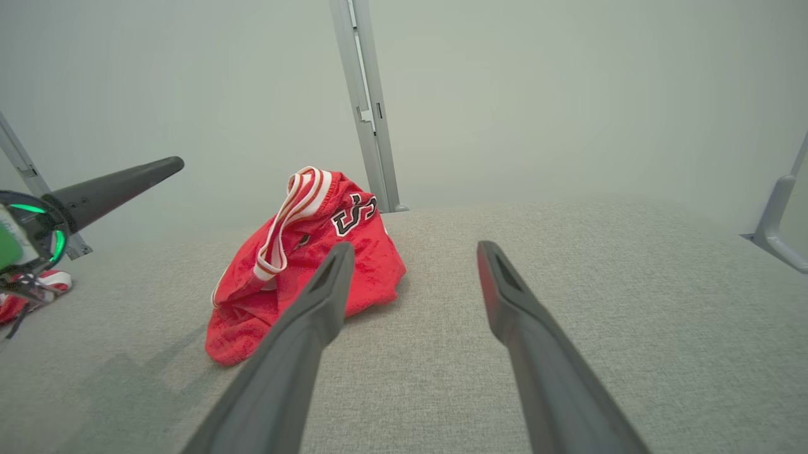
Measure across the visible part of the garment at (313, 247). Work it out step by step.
Real size ~ 17.2 cm
Opposite edges: (215, 287), (381, 221)
Size in pixels = sqrt((381 - 215)**2 + (287 - 221)**2) = 179 px
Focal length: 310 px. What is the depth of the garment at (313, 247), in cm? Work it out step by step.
Depth = focal length * real size / size in pixels = 310 * 17.2 / 179 = 29.8 cm
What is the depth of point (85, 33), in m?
0.679
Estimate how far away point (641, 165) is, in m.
0.729
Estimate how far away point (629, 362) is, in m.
0.219
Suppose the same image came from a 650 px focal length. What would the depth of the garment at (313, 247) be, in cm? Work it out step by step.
Depth = focal length * real size / size in pixels = 650 * 17.2 / 179 = 62.5 cm
